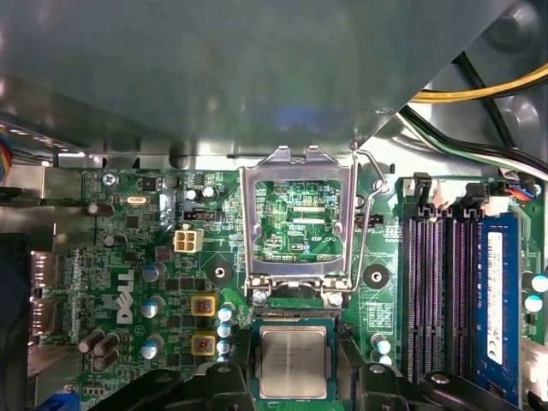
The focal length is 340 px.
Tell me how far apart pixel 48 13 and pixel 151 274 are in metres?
0.123

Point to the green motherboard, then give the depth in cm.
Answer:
[155,258], 16.5 cm

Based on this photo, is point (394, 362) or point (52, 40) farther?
point (394, 362)

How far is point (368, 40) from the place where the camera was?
0.060 metres

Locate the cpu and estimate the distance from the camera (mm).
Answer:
(293,362), 151 mm

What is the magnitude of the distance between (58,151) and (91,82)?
0.104m

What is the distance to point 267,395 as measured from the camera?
151mm

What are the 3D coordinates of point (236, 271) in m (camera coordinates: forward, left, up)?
(0.164, 0.017, -0.030)

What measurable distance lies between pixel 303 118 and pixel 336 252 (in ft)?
0.253

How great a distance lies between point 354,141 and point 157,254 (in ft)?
0.345

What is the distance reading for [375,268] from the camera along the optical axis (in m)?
0.162

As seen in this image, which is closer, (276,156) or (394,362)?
(276,156)

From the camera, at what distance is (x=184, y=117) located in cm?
11.0

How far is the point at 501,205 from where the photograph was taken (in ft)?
0.459

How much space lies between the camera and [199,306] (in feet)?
0.518

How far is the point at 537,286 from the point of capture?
15.2 cm

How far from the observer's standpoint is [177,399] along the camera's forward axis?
9.8cm

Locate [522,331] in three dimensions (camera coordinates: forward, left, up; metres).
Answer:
(0.158, -0.117, -0.057)
